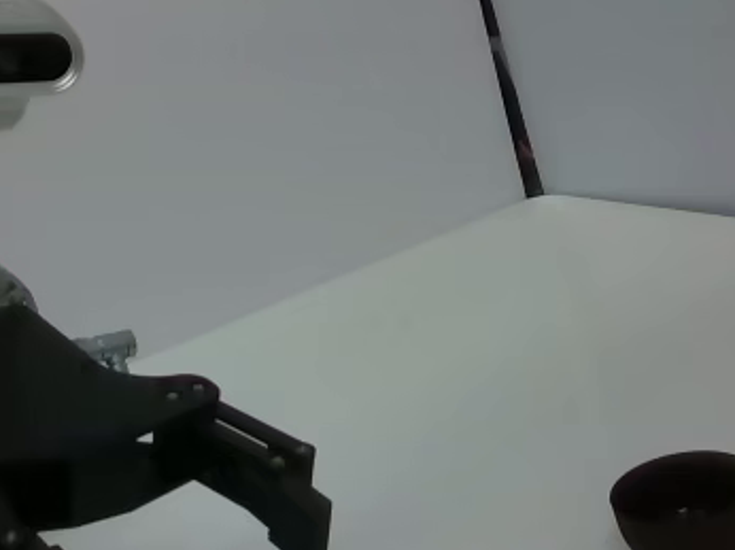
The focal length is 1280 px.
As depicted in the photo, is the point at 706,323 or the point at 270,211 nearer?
the point at 706,323

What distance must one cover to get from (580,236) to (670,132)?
8.8 centimetres

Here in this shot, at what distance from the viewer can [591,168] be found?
959 mm

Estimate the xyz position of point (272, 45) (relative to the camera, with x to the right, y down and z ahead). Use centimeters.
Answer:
(-6.6, -15.9, 89.6)

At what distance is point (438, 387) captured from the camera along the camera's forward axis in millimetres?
693

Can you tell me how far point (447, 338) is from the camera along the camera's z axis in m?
0.764

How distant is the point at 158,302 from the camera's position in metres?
0.898

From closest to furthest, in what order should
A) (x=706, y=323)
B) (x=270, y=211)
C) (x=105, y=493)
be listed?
1. (x=105, y=493)
2. (x=706, y=323)
3. (x=270, y=211)

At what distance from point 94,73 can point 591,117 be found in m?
0.351

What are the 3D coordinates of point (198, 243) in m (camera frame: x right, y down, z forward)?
(-0.119, -0.023, 0.902)

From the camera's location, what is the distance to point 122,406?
1.210ft

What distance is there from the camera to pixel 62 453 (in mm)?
351

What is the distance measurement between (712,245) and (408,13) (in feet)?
0.938

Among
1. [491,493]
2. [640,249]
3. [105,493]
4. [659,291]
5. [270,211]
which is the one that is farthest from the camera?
[270,211]

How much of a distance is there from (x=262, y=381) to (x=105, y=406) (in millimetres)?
417

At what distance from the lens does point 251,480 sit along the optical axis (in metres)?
0.378

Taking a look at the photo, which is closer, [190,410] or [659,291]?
[190,410]

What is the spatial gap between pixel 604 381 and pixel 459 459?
0.299 ft

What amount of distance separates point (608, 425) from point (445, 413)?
0.096m

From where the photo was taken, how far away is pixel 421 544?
53.1 centimetres

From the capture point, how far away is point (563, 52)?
3.052ft

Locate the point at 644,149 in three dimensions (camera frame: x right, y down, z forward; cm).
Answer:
(18.9, -8.5, 89.7)
